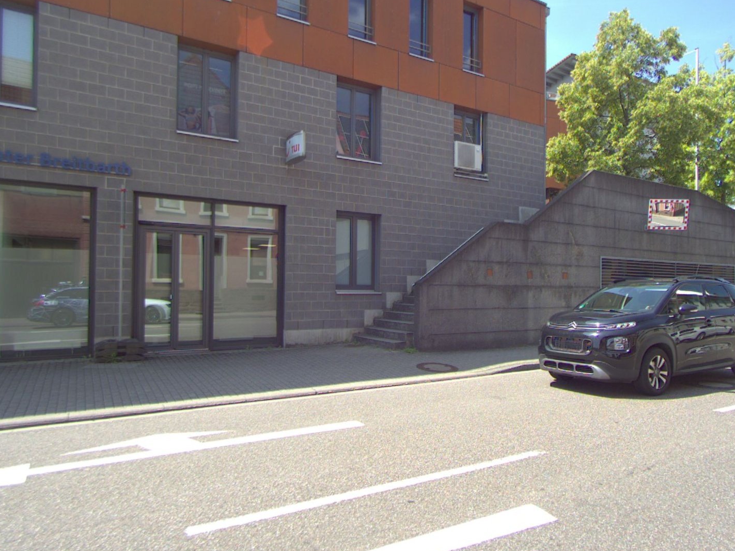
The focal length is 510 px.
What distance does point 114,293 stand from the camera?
370 inches

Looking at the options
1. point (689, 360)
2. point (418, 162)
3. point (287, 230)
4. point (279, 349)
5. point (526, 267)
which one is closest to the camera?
point (689, 360)

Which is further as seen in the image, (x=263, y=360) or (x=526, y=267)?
(x=526, y=267)

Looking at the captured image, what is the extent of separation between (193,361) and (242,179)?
379 centimetres

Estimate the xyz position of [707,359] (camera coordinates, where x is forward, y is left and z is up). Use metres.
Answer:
(7.63, -5.19, -1.22)

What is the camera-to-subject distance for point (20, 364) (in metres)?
8.01

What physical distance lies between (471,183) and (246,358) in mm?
7803

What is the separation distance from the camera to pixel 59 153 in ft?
29.3

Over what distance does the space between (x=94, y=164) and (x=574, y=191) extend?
10.7 meters

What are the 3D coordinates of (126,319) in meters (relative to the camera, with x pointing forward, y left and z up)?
(9.51, 4.44, -0.78)

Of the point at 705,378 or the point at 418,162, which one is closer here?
the point at 705,378

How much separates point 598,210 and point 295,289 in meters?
8.19

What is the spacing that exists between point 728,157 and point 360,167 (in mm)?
18566

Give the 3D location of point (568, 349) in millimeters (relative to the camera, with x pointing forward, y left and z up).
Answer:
(7719, -3083, -1096)

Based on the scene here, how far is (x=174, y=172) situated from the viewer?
9.90 m

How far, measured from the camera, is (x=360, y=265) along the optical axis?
12372 mm

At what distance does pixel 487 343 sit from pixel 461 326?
2.64ft

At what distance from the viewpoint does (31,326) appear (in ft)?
29.7

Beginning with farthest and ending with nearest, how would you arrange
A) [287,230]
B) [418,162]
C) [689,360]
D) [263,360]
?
[418,162] → [287,230] → [263,360] → [689,360]

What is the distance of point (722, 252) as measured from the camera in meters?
16.4

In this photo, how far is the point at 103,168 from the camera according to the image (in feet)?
30.6

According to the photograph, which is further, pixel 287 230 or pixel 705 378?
pixel 287 230

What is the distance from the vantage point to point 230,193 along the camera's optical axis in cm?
1048
